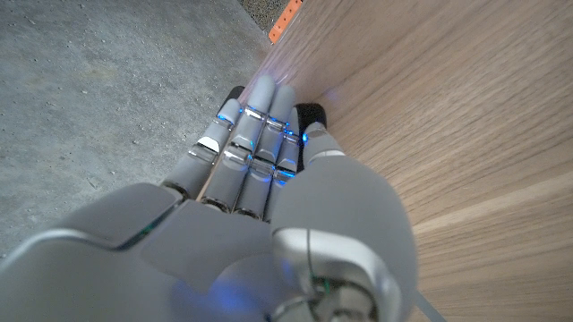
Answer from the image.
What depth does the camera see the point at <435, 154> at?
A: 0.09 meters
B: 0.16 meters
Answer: B
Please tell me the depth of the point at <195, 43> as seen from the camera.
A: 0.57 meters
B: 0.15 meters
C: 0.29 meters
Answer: A
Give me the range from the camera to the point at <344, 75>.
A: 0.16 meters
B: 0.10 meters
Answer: A
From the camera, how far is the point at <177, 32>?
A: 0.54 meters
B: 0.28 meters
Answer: A
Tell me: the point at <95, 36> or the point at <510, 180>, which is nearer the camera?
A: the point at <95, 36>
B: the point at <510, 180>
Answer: B
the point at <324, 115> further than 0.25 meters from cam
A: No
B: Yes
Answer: A
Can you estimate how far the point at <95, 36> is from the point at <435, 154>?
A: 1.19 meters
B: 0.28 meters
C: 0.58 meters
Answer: C
